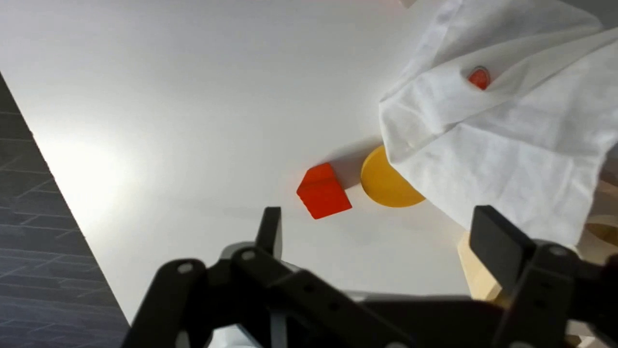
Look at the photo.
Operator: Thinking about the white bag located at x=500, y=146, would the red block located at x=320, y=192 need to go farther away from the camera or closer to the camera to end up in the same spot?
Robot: Closer.
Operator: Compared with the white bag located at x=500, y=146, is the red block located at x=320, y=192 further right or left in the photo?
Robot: Left.
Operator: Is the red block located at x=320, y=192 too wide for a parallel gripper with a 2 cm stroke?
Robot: Yes.
